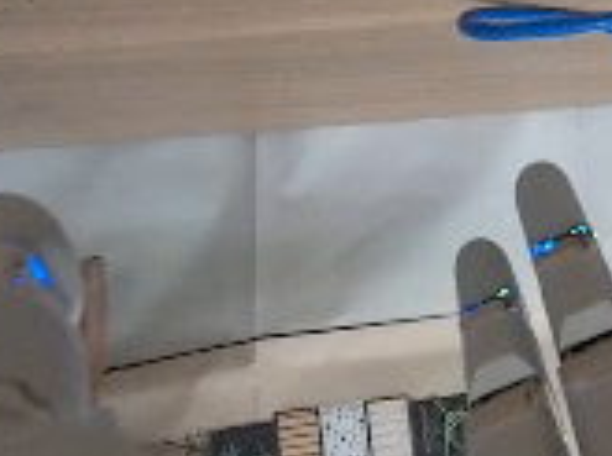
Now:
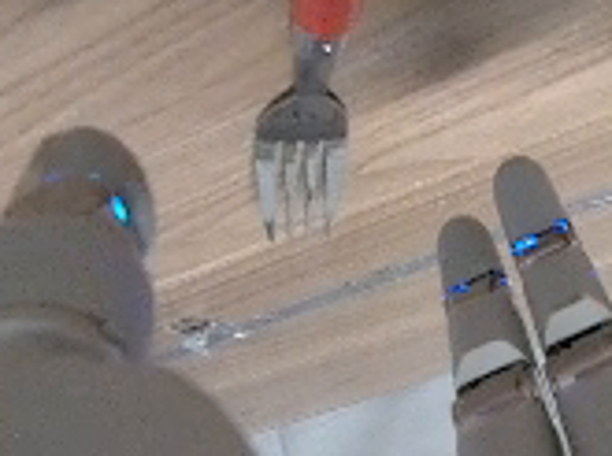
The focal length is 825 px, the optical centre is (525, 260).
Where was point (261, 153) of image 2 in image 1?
out of view
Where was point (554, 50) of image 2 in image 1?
out of view
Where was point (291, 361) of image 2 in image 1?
out of view
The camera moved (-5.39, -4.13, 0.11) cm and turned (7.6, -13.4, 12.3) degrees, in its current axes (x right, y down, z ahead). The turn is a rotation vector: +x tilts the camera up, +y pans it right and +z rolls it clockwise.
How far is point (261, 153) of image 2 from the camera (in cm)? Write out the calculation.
Match in image 1: out of view, so can't triangulate
Depth by eye ≈ 23.3 cm
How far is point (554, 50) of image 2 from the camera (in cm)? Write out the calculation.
Match in image 1: out of view, so can't triangulate
Depth by eye ≈ 22.4 cm
